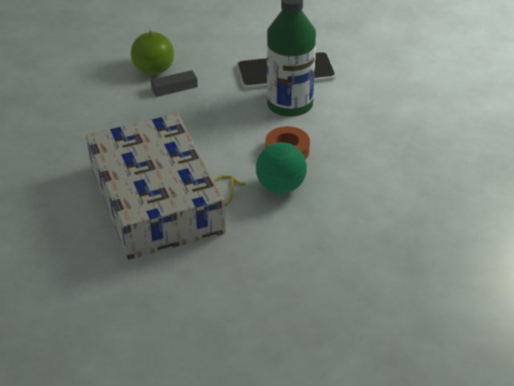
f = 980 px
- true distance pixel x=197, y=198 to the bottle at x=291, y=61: 0.27 metres
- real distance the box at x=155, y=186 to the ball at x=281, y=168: 0.16 metres
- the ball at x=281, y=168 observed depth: 1.24 metres
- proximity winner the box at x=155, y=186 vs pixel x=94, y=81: the box at x=155, y=186
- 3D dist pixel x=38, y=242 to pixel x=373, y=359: 0.44 metres
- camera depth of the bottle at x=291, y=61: 1.35 metres
